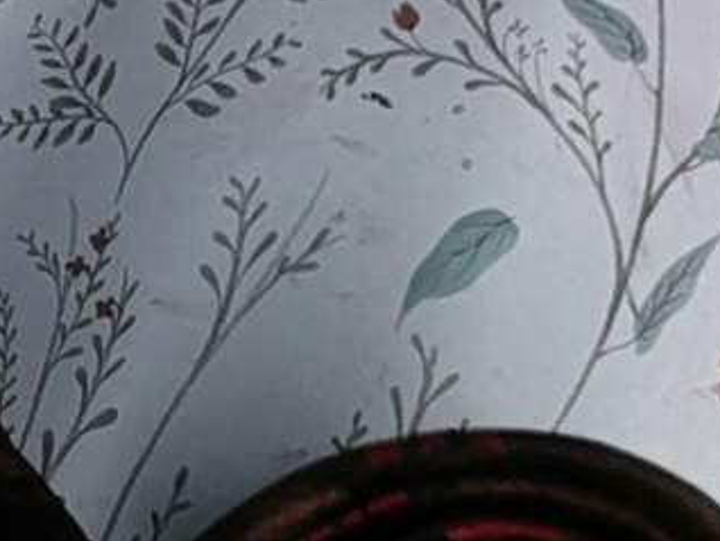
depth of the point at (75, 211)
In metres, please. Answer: 0.138 metres
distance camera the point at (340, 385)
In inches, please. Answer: 5.0 inches
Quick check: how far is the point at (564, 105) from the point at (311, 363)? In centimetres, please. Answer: 6.9 centimetres
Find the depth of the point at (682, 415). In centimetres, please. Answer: 12.5 centimetres
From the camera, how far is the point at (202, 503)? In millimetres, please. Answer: 121 millimetres
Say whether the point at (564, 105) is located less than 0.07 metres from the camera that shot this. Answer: no
